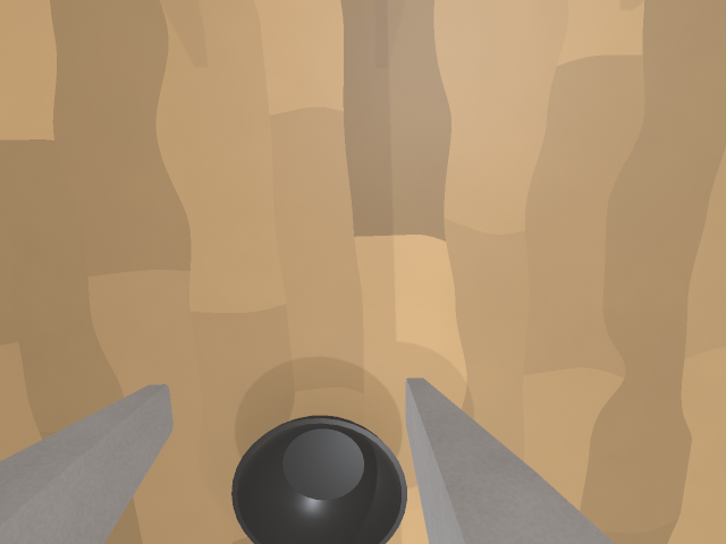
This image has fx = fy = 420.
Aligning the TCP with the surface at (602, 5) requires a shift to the right.
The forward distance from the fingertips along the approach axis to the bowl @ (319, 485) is 12 centimetres.
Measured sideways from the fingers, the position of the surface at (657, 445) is 21 centimetres right.
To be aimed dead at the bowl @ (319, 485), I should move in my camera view down.
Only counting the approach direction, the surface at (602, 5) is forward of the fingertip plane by 12 centimetres.
